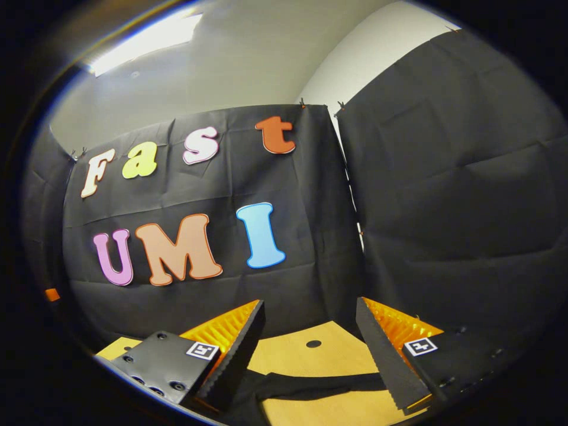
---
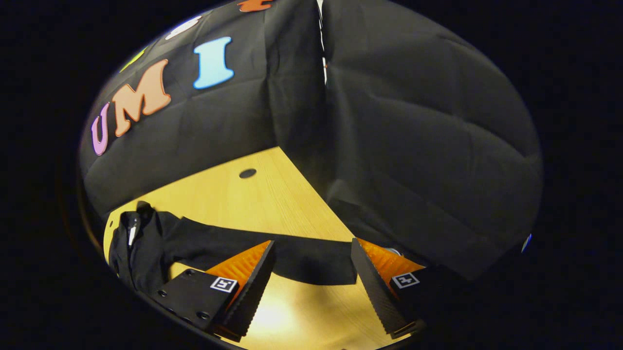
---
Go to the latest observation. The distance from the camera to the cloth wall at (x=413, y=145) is 45 centimeters.
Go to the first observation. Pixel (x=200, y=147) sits 86 centimeters from the camera.
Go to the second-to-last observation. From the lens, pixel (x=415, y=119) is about 54 centimeters away.
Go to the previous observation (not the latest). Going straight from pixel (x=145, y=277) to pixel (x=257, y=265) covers 51 centimeters.
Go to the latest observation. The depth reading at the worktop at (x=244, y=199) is 33 centimeters.
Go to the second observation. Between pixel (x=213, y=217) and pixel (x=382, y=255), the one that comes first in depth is pixel (x=382, y=255).
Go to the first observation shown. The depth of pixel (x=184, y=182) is 80 centimeters.
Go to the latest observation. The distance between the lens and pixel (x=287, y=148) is 71 centimeters.
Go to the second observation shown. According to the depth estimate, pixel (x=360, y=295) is 14 centimeters from the camera.
